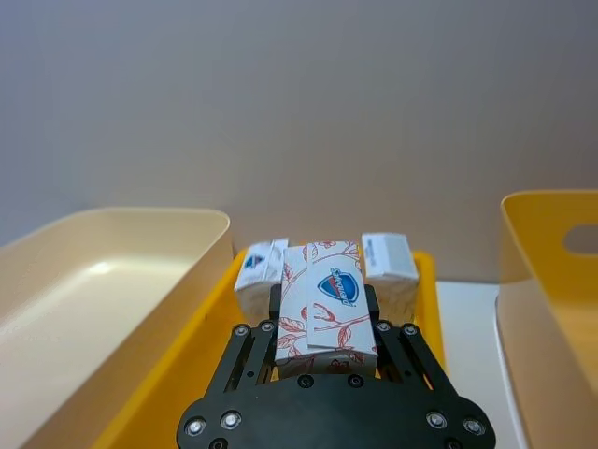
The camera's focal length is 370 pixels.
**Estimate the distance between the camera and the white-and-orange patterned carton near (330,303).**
14.6 centimetres.

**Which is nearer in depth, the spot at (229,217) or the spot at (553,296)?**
The spot at (553,296).

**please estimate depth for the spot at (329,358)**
13.4 centimetres.

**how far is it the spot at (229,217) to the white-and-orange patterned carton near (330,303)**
32.0 centimetres.

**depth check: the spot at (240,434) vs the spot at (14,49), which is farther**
The spot at (14,49).

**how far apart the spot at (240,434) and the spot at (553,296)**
34.5 centimetres.

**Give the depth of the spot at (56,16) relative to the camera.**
38.7 centimetres.

